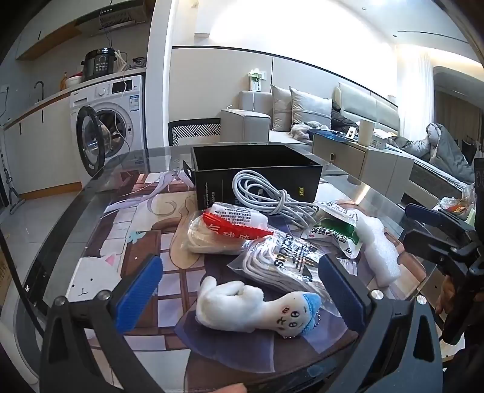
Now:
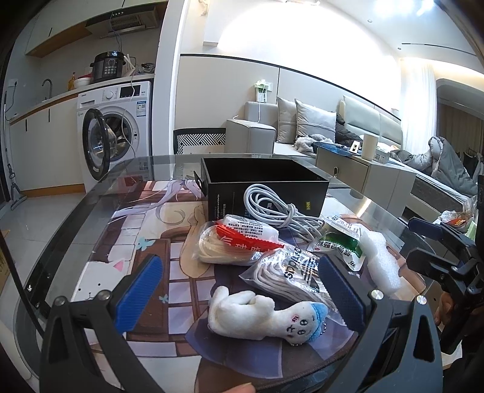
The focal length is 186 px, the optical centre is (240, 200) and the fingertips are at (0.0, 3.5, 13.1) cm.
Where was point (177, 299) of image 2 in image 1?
[167, 291]
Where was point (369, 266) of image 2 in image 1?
[367, 253]
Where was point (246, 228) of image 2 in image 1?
[234, 216]
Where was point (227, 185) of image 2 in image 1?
[215, 173]
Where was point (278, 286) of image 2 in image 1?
[268, 275]
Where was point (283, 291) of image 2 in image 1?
[275, 280]
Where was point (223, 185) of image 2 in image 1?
[211, 173]
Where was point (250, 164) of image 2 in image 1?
[239, 150]
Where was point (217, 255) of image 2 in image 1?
[206, 245]
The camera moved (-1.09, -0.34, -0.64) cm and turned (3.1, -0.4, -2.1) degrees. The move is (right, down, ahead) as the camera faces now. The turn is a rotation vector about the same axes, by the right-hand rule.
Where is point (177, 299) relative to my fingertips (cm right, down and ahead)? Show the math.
Match in image 1: (167, 291)
Lens distortion: too large to triangulate
Depth ~ 14.8 cm
Right of the camera ~ -5.9 cm
Down from the camera ~ 9.1 cm
Offset = (right, down, depth) - fingertips = (-5.9, 9.1, 14.8) - (0.0, 3.5, 13.1) = (-5.9, 5.6, 1.7) cm
Between the fingers? no
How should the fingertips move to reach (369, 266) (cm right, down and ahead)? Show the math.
Match in image 1: (367, 253)
Lens distortion: too large to triangulate
Depth ~ 17.3 cm
Right of the camera ~ 15.4 cm
Down from the camera ~ 7.8 cm
Offset = (right, down, depth) - fingertips = (15.4, 7.8, 17.3) - (0.0, 3.5, 13.1) = (15.4, 4.3, 4.2) cm
Between the fingers? no
